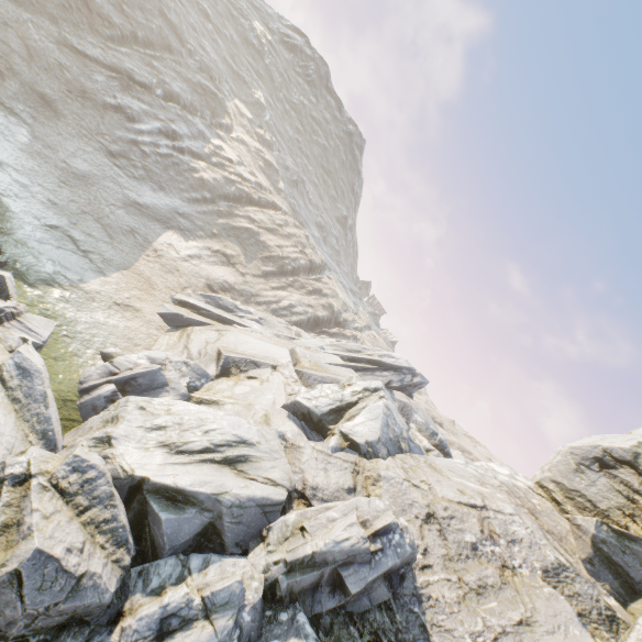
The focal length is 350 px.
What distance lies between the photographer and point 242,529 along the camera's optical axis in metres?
9.42

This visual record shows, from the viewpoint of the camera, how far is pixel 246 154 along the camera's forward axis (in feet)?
154

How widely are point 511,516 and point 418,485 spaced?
3.41m

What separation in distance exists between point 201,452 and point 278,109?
7971 centimetres

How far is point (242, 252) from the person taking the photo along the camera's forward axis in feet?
108

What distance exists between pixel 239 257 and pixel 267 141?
34.1 m

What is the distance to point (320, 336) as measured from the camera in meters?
33.2

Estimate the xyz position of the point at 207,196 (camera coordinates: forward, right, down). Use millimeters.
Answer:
(32780, -10618, -11510)

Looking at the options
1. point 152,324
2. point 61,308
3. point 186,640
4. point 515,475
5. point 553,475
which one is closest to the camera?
point 186,640

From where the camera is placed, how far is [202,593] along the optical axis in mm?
7439

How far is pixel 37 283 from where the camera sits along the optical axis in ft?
46.5

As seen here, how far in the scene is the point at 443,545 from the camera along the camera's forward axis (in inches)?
427

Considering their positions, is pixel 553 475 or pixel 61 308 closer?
pixel 61 308

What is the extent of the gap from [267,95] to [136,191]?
56.7 m

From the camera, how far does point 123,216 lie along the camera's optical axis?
23.0 meters

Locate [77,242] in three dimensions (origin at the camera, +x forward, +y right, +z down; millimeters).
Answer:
(18128, -12688, -4054)

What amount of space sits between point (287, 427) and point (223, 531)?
5.78 metres

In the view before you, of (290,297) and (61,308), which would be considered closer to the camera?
(61,308)

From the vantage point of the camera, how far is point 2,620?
5242mm

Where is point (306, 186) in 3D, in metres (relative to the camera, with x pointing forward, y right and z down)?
(69.16, -3.03, -26.01)

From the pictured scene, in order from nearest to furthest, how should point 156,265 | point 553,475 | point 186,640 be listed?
1. point 186,640
2. point 553,475
3. point 156,265

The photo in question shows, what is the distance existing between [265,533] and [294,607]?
1800mm

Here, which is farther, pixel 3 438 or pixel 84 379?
pixel 84 379
